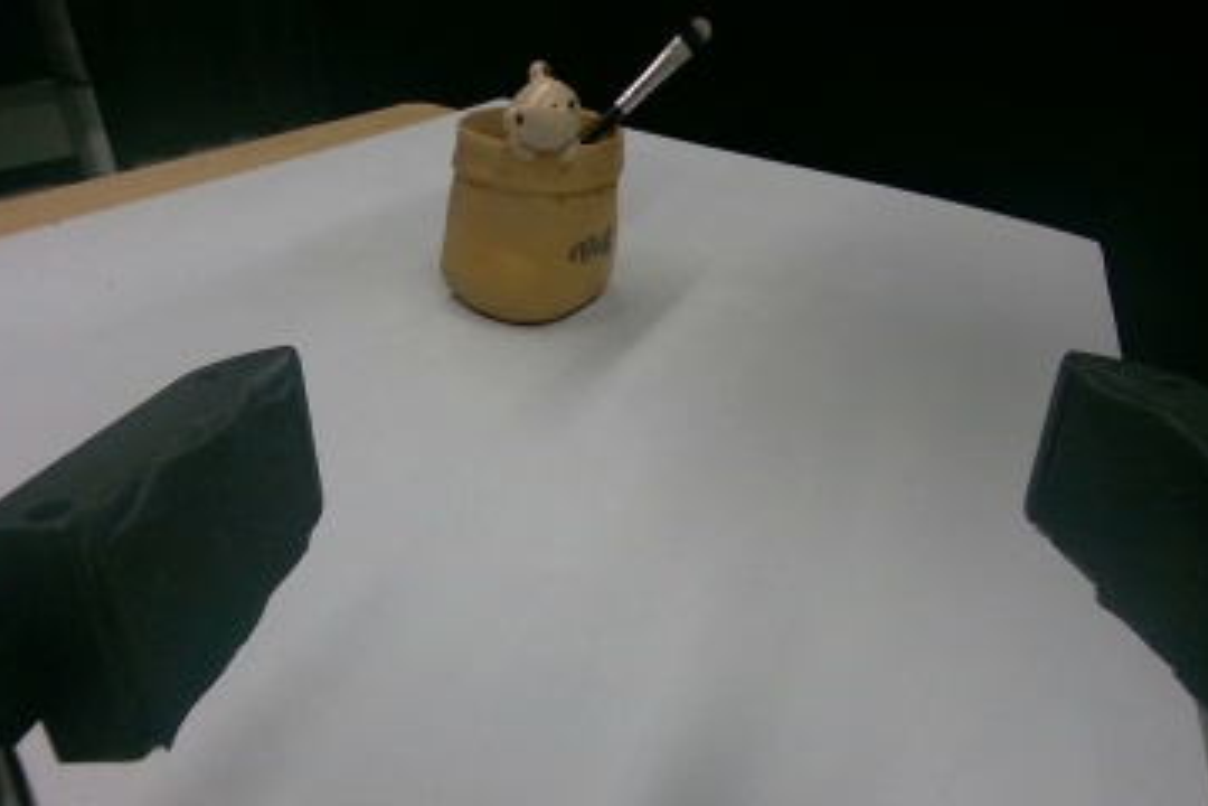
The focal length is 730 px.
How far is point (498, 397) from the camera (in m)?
0.283
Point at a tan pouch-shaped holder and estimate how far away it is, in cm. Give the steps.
Position in the image: (528, 233)
Edge pixels: (447, 208), (614, 227)
Size in the image = √((614 − 447)² + (227 − 208)²) = 168 px
Real size ≈ 7.4 cm
Depth = focal length × real size / size in the image = 730 × 7.4 / 168 = 32.2 cm
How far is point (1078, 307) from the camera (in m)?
0.411
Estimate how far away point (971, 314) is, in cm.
39.1
